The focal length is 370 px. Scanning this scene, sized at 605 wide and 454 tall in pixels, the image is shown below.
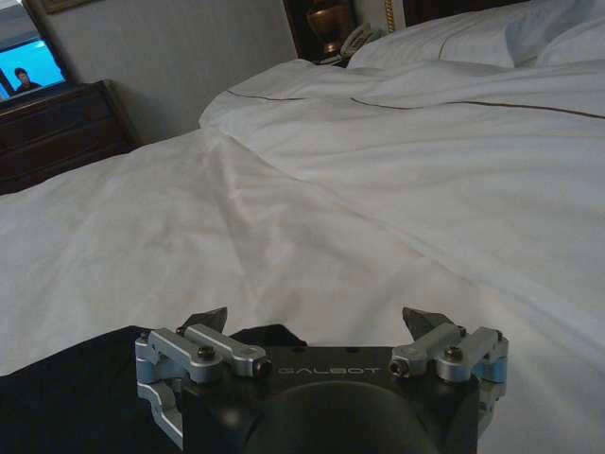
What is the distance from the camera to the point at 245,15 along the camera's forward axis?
3060 millimetres

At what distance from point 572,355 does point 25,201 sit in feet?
4.083

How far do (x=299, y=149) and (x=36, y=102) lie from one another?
8.561 ft

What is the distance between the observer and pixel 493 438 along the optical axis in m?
0.202

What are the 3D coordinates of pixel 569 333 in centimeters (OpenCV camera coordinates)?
(16.0, 6.1, 21.6)

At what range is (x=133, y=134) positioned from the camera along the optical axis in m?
2.809

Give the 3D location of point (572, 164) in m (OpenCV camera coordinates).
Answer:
(0.202, -0.049, 0.270)

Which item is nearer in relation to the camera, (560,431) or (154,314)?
(560,431)

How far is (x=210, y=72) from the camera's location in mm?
3135

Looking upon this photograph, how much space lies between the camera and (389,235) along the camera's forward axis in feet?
1.334

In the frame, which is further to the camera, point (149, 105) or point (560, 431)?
point (149, 105)

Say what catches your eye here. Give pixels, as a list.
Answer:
- dark cloth (85, 392)

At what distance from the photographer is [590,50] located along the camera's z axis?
2.125 ft

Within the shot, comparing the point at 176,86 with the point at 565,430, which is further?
the point at 176,86

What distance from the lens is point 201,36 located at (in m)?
3.016

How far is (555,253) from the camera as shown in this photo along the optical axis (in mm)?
240

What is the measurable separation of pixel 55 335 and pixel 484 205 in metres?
0.474

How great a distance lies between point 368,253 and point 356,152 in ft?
0.447
